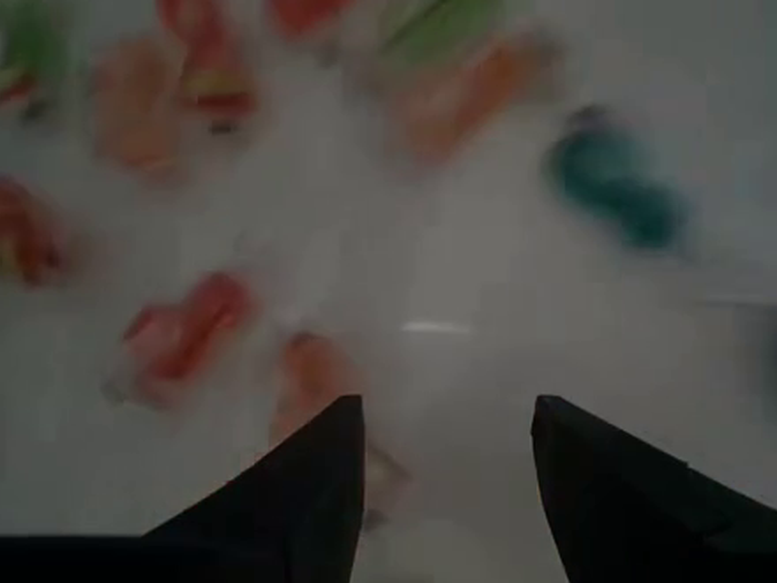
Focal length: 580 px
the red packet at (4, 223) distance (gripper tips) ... 19.4 centimeters
